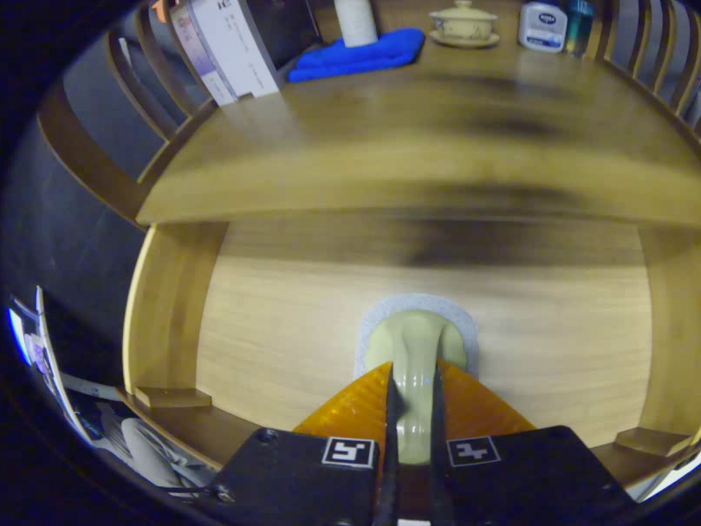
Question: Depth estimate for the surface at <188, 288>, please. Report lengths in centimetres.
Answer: Roughly 28.0cm.

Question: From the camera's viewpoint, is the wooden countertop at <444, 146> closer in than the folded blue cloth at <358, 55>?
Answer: yep

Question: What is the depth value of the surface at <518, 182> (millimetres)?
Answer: That's 119mm.

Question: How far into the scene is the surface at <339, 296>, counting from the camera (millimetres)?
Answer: Approximately 259mm.

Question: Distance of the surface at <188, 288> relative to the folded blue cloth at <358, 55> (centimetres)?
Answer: I'd say 33.9cm.

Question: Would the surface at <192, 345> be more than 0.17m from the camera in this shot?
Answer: yep

